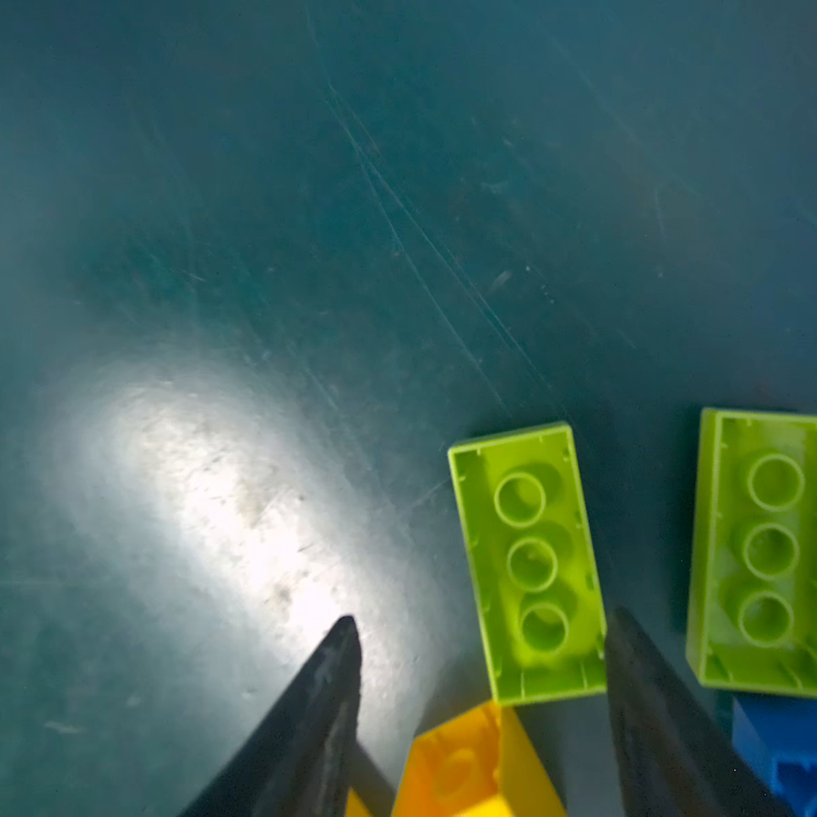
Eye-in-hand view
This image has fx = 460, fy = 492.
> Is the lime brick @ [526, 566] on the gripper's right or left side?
right
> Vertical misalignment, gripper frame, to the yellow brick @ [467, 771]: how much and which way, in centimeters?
down: 4.6 cm
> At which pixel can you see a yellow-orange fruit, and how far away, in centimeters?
No yellow-orange fruit in view, so I can't say.
